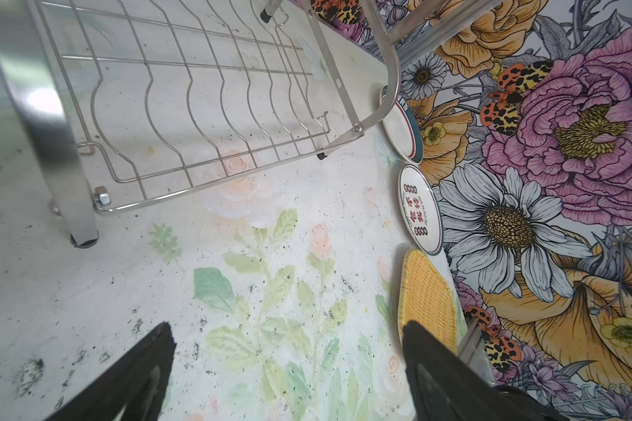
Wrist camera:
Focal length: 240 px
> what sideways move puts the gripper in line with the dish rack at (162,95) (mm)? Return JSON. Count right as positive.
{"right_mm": -131}
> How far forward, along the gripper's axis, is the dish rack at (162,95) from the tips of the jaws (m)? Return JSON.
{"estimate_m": 0.201}
